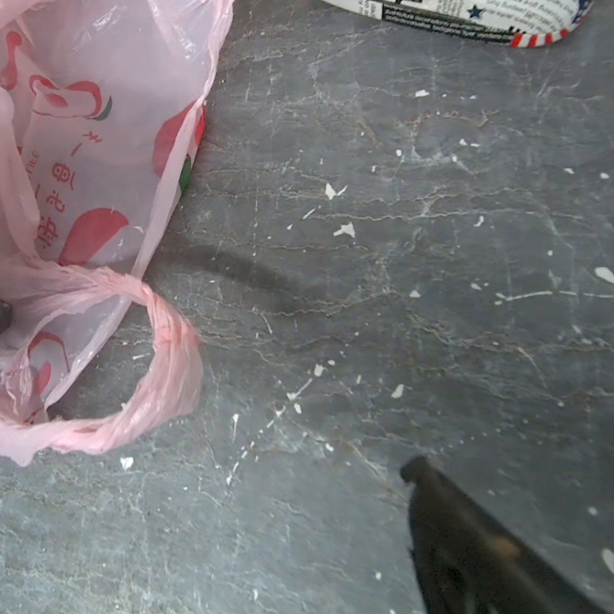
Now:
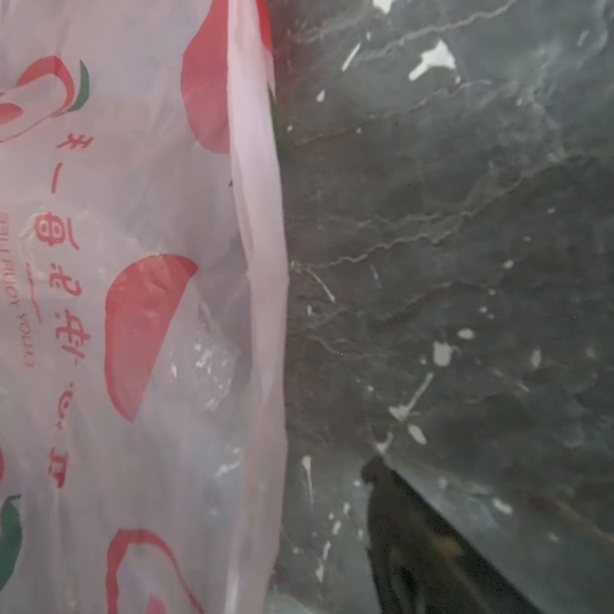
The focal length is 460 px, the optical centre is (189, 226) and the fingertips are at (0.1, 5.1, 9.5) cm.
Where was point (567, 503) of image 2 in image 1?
[356, 447]
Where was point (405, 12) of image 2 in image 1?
[338, 203]
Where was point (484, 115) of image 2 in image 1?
[361, 263]
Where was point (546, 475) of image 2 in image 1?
[351, 433]
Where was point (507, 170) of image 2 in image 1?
[365, 291]
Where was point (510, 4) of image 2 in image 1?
[382, 218]
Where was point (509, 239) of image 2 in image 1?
[359, 322]
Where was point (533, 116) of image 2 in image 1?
[380, 270]
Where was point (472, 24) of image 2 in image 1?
[365, 220]
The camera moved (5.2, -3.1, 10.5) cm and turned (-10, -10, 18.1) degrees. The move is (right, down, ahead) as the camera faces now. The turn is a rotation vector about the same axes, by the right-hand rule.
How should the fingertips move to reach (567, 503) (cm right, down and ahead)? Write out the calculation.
Match in image 1: (356, 447)
Lens distortion: small
Without the rotation = (356, 447) rotated by (10, 10, -18.1) degrees = (492, 296)
Shift in y = 296 - 503 = -207 px
Pixels from centre = 296 - 226 = 70 px
Depth = (focal length * move down - pixels from centre * move ahead) / shift = (460 * (-3.1) - 70 * 10.5) / (-207) = (-1426 - 735) / (-207) = -2161 / (-207) = 10.4 cm
Right of the camera ≈ 8.6 cm
Down from the camera ≈ 5.9 cm
Offset = (right, down, depth) - fingertips = (8.6, 5.9, 10.4) - (0.1, 5.1, 9.5) = (8.5, 0.8, 0.9) cm
Between the fingers? no
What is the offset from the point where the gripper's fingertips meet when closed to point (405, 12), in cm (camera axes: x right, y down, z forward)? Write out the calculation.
Match in image 1: (338, 203)
Lens distortion: small, but non-square pixels can throw off triangulation
Depth by eye ≈ 13.0 cm
Right of the camera ≈ 6.1 cm
Down from the camera ≈ -5.6 cm
Offset = (right, down, depth) - fingertips = (6.1, -5.6, 13.0) - (0.1, 5.1, 9.5) = (6.0, -10.7, 3.5) cm
Between the fingers? no
